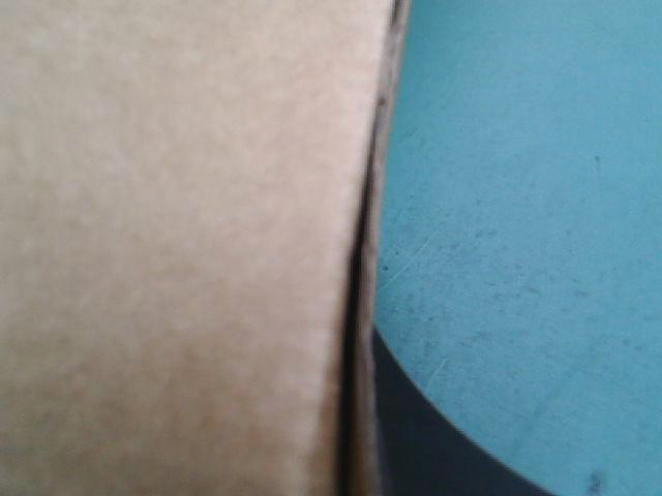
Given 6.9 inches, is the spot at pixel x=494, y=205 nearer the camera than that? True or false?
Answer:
false
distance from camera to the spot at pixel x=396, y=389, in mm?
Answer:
Estimated at 89 millimetres.
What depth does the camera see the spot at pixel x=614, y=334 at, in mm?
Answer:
I'd say 223 millimetres.
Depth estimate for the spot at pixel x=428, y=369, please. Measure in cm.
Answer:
It's 22.6 centimetres away.
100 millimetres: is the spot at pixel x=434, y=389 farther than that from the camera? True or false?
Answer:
true
